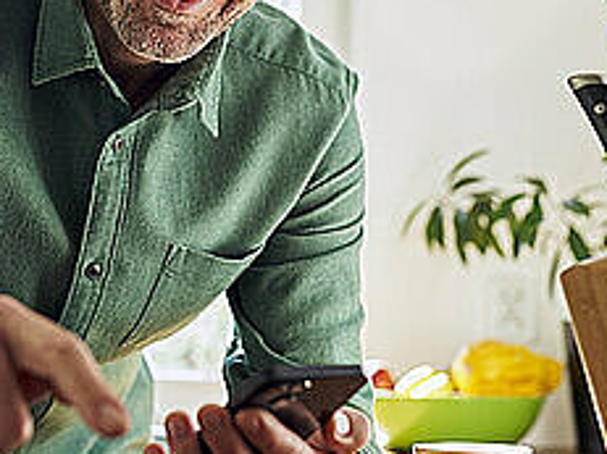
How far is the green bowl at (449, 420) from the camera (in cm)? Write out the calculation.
Edges: (374, 415), (542, 413)
True span: about 24.4 cm
Apparent span = sqrt((542 - 374)^2 + (415 - 413)^2) = 168 px
Focal length: about 1450 px
Depth = focal length * true span / apparent span = 1450 * 24.4 / 168 = 210.6 cm
